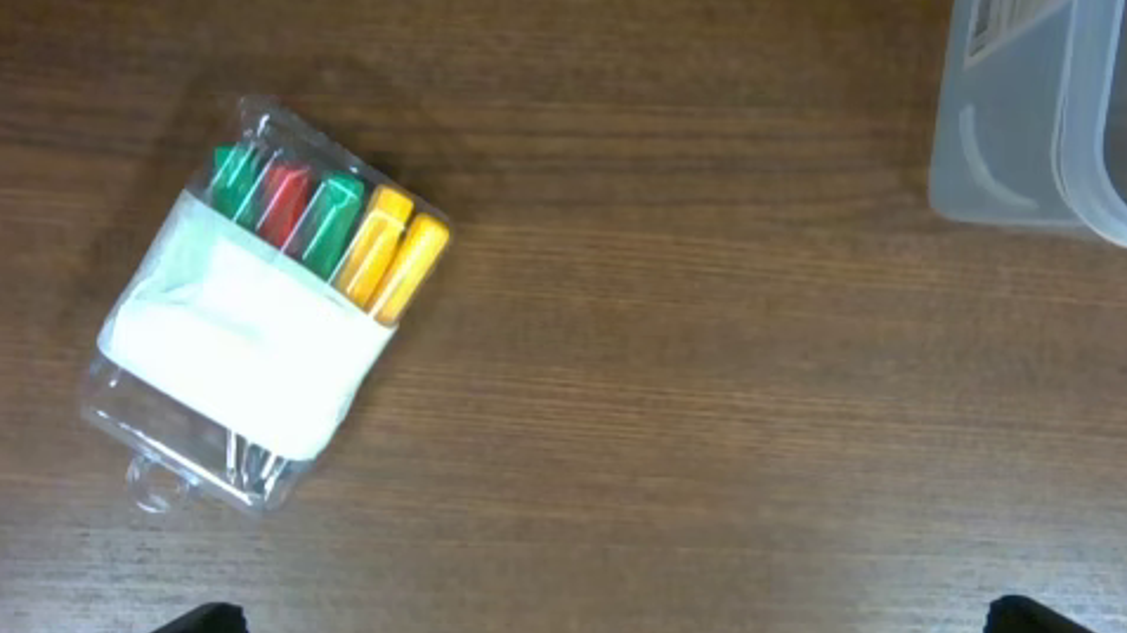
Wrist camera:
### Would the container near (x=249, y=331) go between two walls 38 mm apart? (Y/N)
N

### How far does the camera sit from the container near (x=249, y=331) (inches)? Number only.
8.6

